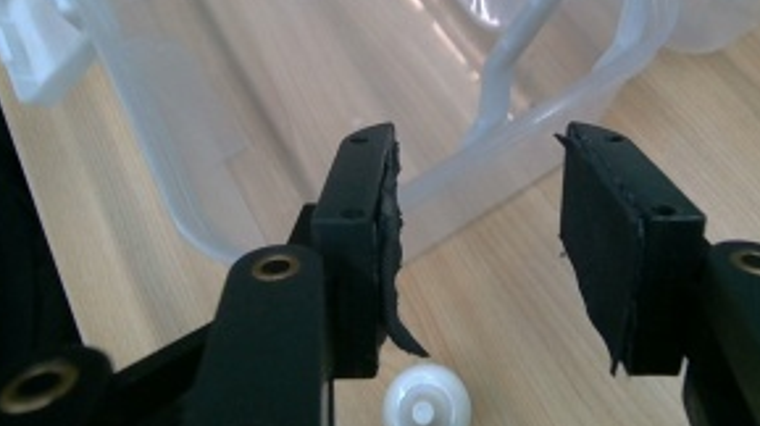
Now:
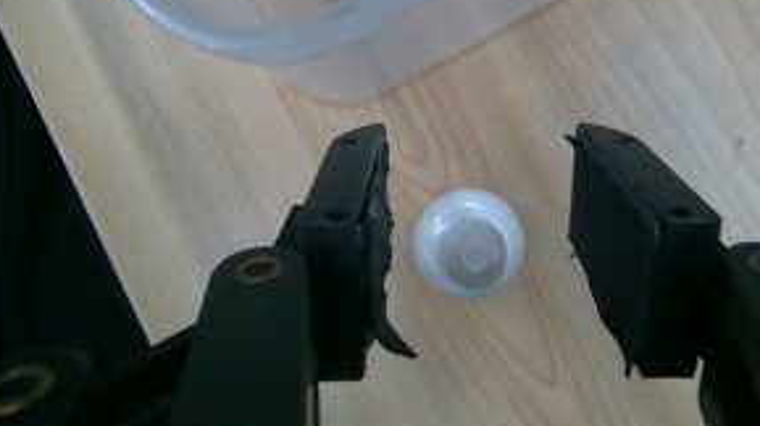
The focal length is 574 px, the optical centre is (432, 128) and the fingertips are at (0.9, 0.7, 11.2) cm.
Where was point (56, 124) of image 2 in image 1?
[88, 331]
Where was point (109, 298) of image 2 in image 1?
out of view
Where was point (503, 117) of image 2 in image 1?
[458, 304]
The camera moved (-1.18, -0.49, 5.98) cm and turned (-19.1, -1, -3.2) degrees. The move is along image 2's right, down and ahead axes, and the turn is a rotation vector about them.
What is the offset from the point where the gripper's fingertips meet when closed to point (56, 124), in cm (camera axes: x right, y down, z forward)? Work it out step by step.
In image 1: (88, 331)
Lens distortion: small
With the camera's turn undone = (88, 331) rotated by (19.1, 1, 3.2) degrees = (114, 113)
Disparity in x = 114 - 56 = 58 px
Pixels from centre = 114 - 432 = -318 px
Depth = (focal length · move right - pixels from centre · move ahead) / disparity = (574 · (-1.18) - (-318) · 5.98) / 58 = (-677.32 - (-1901.64)) / 58 = 1224.32 / 58 = 21.1 cm
Right of the camera ≈ -14.0 cm
Down from the camera ≈ -0.1 cm
Offset = (right, down, depth) - fingertips = (-14.0, -0.1, 21.1) - (0.9, 0.7, 11.2) = (-14.9, -0.8, 9.9) cm
Between the fingers? no
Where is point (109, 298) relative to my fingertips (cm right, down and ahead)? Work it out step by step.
In image 1: out of view, so can't triangulate
Depth ≈ 26.6 cm
Right of the camera = (x - centre x) · depth / focal length = (109 - 432) · 26.6 / 574 = -15.0 cm
Down from the camera = (y - centre y) · depth / focal length = (298 - 128) · 26.6 / 574 = 7.9 cm
Offset = (right, down, depth) - fingertips = (-15.0, 7.9, 26.6) - (0.9, 0.7, 11.2) = (-15.9, 7.2, 15.4) cm
Between the fingers? no
